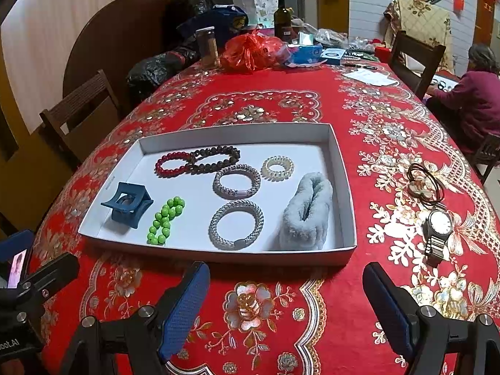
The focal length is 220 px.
For the grey scrunchie, the width is 39 millimetres.
The depth of the bottle is 718 millimetres.
The vector from the wristwatch @ (438,229) to the white tray @ (348,198) has a length of 118 millimetres.
A string stretched from the bottle @ (283,18) to the grey scrunchie @ (310,211) would measure 965 millimetres.
